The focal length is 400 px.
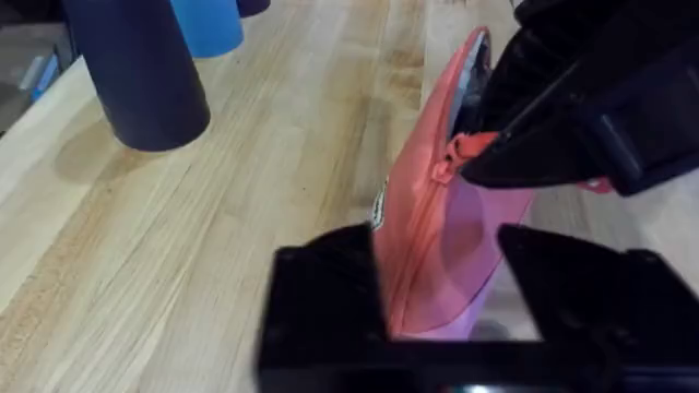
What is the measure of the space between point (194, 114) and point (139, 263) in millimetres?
122

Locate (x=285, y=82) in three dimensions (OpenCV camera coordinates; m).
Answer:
(-0.057, -0.110, 0.369)

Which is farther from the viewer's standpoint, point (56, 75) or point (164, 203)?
point (56, 75)

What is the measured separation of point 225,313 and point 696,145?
227 mm

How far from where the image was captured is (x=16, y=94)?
1.373m

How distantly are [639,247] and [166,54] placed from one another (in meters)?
0.362

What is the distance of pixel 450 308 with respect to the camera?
214 mm

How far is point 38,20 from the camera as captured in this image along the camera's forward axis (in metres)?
1.697

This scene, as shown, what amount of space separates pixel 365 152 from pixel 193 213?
140 mm

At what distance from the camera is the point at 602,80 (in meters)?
0.103

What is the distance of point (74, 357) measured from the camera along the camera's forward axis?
21.8 cm

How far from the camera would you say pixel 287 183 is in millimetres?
301

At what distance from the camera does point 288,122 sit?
339mm

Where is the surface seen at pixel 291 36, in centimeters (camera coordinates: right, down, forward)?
(-5.8, -17.1, 41.4)

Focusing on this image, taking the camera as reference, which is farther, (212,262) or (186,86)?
(186,86)

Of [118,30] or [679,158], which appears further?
[118,30]

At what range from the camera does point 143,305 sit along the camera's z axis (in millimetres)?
238

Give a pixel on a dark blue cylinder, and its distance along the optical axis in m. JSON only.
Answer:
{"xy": [135, 67], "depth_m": 0.258}
